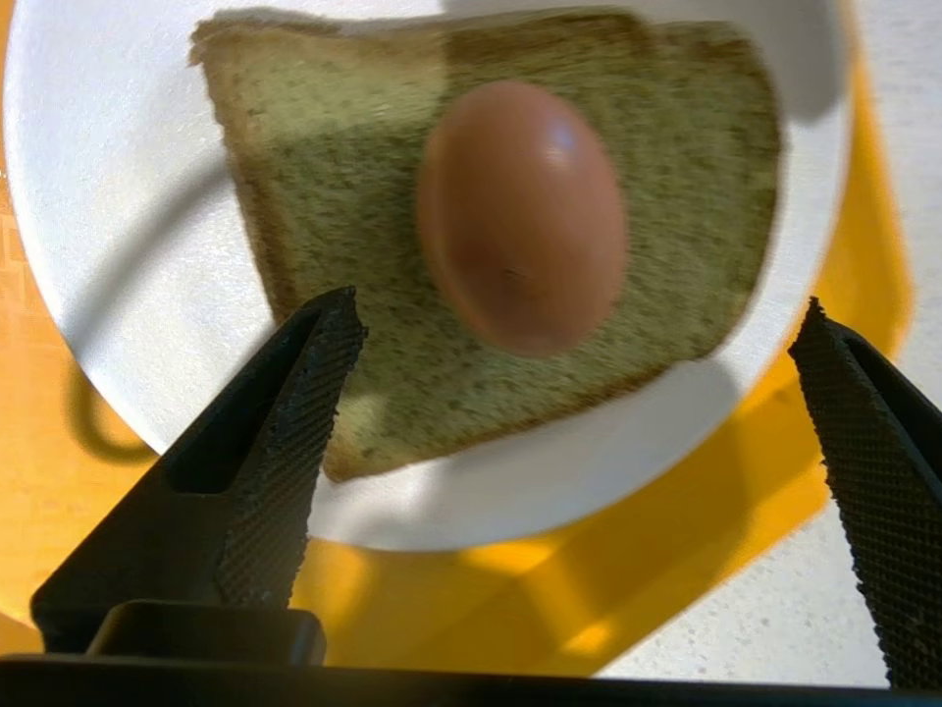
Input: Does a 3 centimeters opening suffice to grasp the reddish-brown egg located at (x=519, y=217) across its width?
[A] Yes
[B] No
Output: B
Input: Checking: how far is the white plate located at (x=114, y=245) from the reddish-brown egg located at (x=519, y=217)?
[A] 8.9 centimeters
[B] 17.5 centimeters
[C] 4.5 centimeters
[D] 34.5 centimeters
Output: A
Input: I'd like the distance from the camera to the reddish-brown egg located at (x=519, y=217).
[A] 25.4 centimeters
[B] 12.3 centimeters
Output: B
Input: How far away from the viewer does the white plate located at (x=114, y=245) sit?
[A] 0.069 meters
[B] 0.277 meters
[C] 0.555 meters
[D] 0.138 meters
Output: D
